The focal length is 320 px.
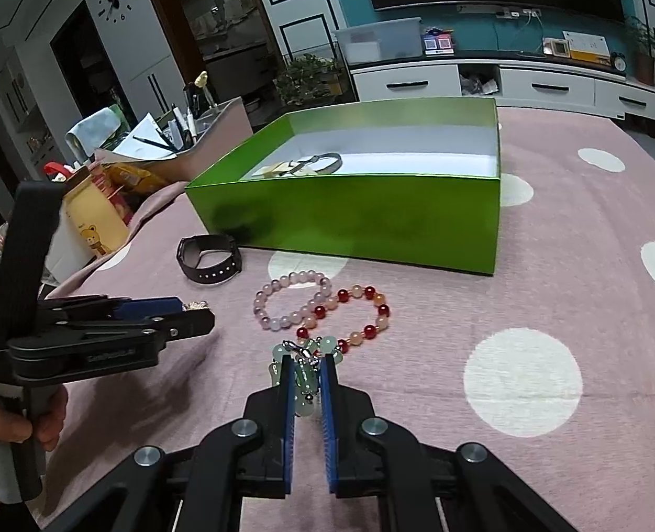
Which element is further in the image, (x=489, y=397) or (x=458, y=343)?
(x=458, y=343)

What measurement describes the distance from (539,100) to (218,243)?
1871mm

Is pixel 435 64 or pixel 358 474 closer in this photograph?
pixel 358 474

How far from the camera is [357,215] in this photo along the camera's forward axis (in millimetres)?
221

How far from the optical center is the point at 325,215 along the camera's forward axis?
0.769 feet

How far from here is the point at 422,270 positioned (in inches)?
8.89

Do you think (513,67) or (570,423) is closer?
(570,423)

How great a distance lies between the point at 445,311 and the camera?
0.637 feet

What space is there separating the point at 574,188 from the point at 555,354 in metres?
0.21

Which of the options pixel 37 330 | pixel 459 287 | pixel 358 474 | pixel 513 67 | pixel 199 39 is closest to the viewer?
pixel 358 474

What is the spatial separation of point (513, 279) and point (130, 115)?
11.556 feet

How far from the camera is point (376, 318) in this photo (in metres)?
0.20

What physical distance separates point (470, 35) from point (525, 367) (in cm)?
210.2

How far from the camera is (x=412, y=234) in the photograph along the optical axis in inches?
8.31

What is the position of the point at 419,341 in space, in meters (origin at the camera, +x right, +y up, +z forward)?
(0.055, -0.044, 0.183)

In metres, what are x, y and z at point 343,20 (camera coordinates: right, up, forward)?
(0.127, 1.560, 1.605)

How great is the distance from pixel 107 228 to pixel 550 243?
21.10 inches

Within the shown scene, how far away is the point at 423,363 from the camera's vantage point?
171 millimetres

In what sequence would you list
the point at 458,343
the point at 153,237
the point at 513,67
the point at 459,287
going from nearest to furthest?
the point at 458,343 < the point at 459,287 < the point at 153,237 < the point at 513,67

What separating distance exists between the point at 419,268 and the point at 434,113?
0.21 meters

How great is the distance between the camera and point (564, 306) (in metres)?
0.17

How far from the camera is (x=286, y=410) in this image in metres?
0.08

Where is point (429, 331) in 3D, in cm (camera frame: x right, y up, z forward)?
(6.2, -3.9, 18.7)
